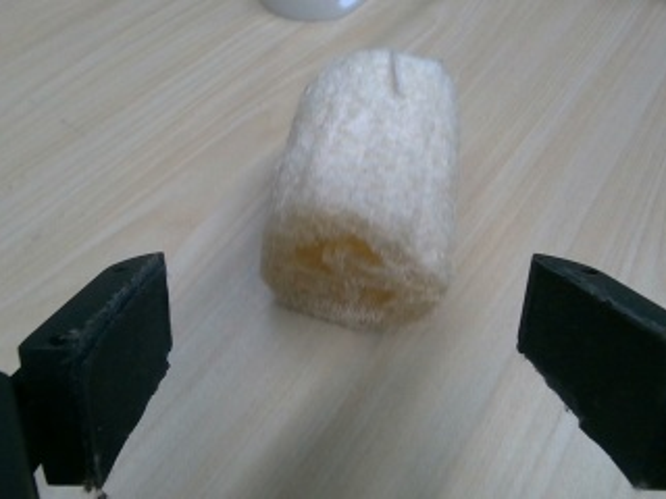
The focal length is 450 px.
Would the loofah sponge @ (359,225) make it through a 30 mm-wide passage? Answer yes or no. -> No
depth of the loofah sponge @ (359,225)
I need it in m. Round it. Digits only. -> 0.12
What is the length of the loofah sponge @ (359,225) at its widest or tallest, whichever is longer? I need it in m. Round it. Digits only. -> 0.10
